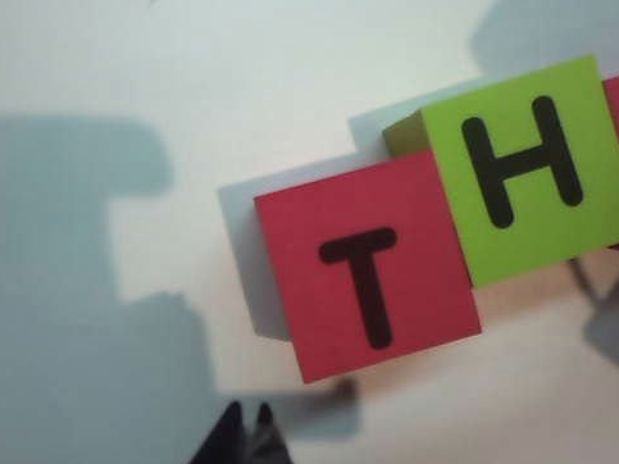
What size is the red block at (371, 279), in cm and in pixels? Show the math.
Actual size ≈ 5.0 cm
Opposite edges: (343, 174), (393, 357)
Apparent size = √((393 - 343)² + (357 - 174)²) = 190 px
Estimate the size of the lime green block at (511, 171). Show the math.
Actual size ≈ 5.1 cm
Opposite edges: (485, 86), (541, 266)
Apparent size = √((541 - 485)² + (266 - 86)²) = 189 px
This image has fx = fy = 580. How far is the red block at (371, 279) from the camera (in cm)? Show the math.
Distance = focal length · actual size / apparent size = 580 · 5.0 / 190 = 15.3 cm
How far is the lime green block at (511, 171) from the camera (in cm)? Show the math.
Distance = focal length · actual size / apparent size = 580 · 5.1 / 189 = 15.7 cm
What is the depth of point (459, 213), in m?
0.156
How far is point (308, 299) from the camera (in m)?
0.152
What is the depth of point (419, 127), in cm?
16.1
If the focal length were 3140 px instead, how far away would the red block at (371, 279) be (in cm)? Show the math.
Distance = focal length · actual size / apparent size = 3140 · 5.0 / 190 = 82.6 cm
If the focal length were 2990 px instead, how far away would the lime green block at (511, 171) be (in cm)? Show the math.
Distance = focal length · actual size / apparent size = 2990 · 5.1 / 189 = 80.7 cm
